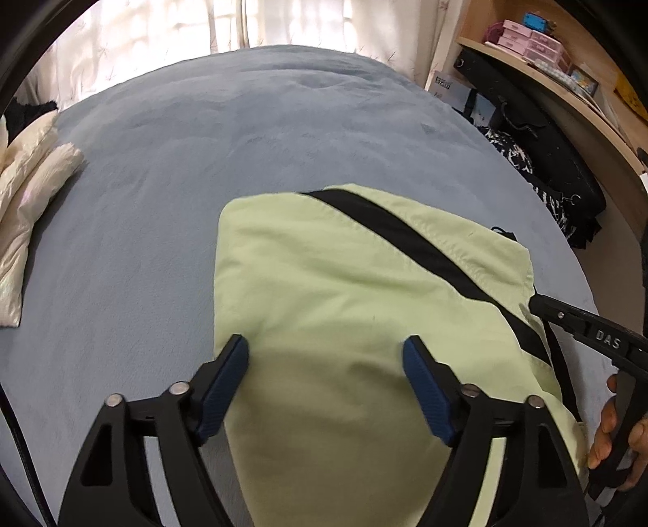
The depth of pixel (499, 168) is 36.1 centimeters.
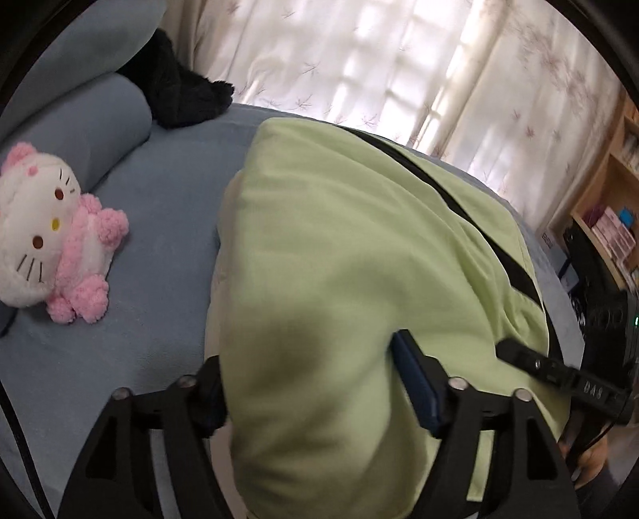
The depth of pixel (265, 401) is 7.9 centimeters.
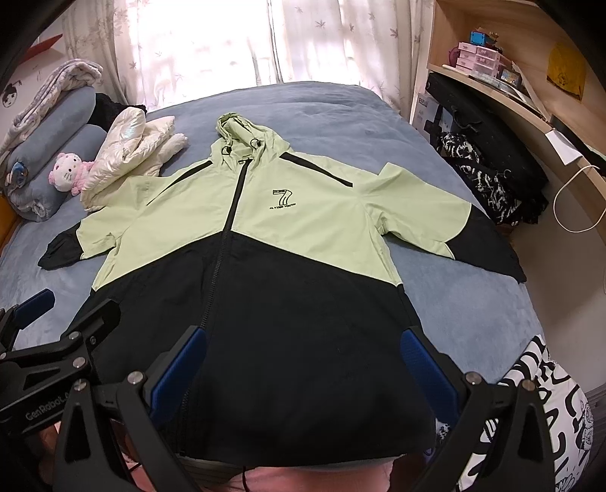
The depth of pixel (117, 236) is 38.9 centimeters.
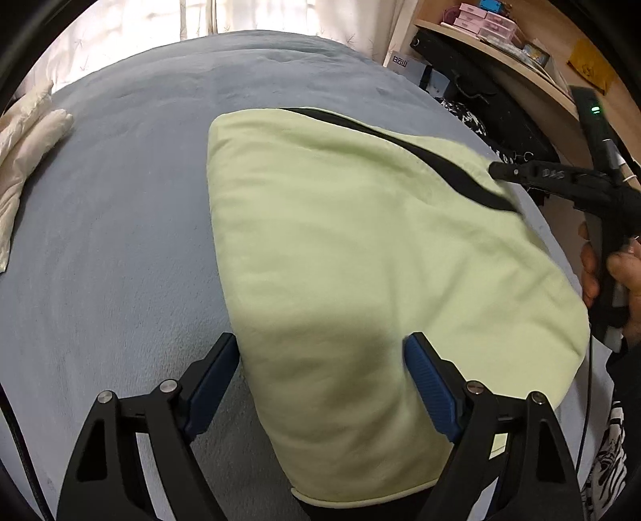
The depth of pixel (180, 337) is 12.7 centimeters.
